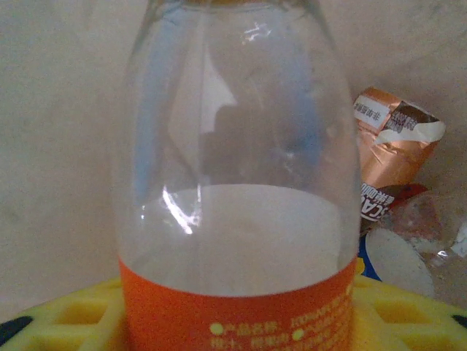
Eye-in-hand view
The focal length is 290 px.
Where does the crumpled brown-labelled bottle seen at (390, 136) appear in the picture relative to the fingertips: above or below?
above
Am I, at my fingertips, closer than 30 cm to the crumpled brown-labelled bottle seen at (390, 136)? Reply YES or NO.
YES
